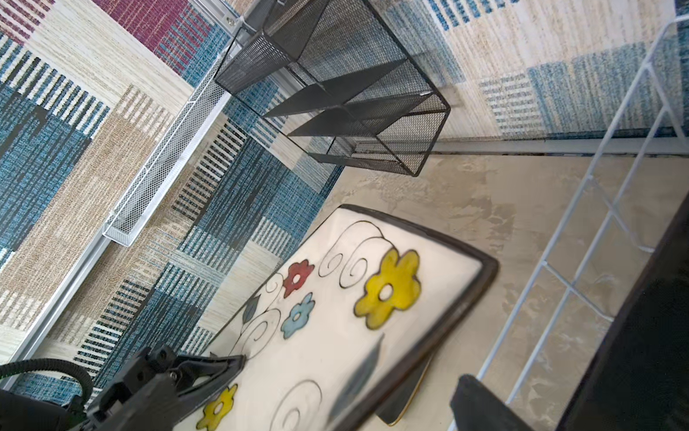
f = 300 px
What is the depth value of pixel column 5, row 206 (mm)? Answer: 512 millimeters
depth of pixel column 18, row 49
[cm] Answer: 49.1 centimeters
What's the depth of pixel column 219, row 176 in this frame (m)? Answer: 0.728 meters
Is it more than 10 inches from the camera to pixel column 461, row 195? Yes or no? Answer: yes
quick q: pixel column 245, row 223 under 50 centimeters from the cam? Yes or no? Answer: no
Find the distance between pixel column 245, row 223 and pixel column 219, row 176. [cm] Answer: 13.3 centimeters
